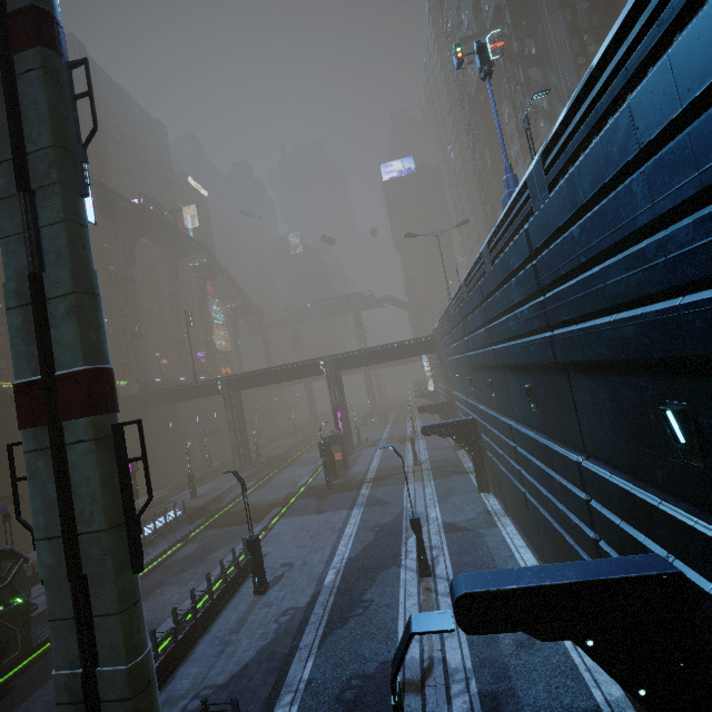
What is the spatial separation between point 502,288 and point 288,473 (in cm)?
3838

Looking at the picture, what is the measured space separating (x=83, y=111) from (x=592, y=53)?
245 feet

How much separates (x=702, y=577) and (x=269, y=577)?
1726 cm

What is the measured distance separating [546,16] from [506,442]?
39.5 meters

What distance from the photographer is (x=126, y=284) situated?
181 feet

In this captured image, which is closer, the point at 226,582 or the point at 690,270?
the point at 690,270

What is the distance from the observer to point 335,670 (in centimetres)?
1118

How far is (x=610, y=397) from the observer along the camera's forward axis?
711 centimetres

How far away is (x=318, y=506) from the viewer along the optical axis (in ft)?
87.2

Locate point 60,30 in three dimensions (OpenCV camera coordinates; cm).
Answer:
(-754, -831, 909)

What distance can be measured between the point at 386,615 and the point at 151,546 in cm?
2097

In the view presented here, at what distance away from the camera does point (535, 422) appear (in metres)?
12.0

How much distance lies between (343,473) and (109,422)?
2870cm

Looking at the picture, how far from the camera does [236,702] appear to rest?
924 cm

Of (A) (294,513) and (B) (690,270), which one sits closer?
(B) (690,270)

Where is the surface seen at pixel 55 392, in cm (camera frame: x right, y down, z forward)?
(-690, 83, 816)

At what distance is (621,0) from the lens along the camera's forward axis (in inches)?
1247

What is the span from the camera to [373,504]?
24922mm

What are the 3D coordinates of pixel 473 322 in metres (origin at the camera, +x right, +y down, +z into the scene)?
(5.90, -1.71, 17.91)

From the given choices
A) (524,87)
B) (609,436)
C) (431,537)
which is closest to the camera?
(609,436)

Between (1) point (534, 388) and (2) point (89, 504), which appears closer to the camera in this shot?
(2) point (89, 504)

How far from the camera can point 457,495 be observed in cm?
2362

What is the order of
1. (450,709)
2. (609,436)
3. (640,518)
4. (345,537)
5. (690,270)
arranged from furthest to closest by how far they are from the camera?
(345,537)
(450,709)
(609,436)
(640,518)
(690,270)
